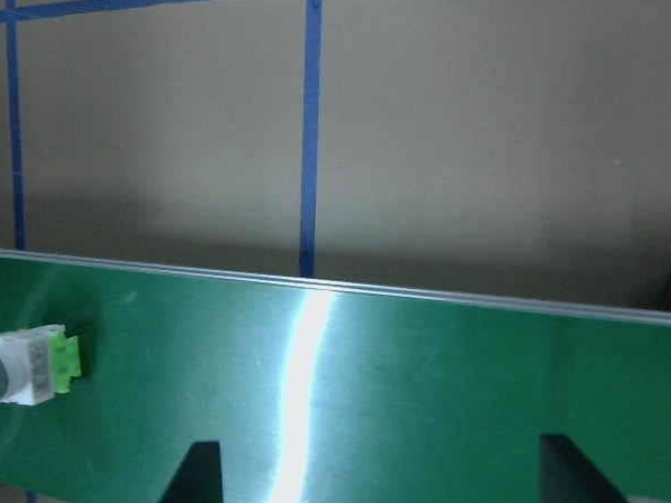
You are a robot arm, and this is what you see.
Prompt: Please report the distance between the lens and the button at [26, 366]. Use a full sentence.
Response: The camera is separated from the button at [26, 366] by 28.2 centimeters.

Prompt: Camera-to-spot at pixel [397, 400] range? Use a full sentence.
Response: Along the camera's viewing axis, the spot at pixel [397, 400] is 25.1 centimeters out.

Prompt: Next, the distance between the button at [26, 366] and the spot at pixel [420, 356]. Use a full sentence.
Response: In the real scene, the button at [26, 366] and the spot at pixel [420, 356] are separated by 21.3 centimeters, point to point.

